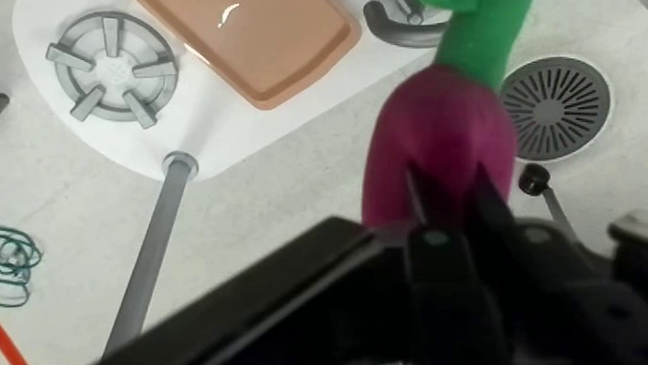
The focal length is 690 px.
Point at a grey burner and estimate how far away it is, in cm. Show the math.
Location: (113, 57)
Edge pixels: (49, 60), (176, 75)
Size in pixels = √((176 - 49)² + (75 - 60)²) = 128 px
Actual size ≈ 13.5 cm
Depth = focal length · actual size / size in pixels = 690 · 13.5 / 128 = 72.8 cm
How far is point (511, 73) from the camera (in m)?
1.22
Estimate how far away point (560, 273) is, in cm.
11.5
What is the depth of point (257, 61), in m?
0.74
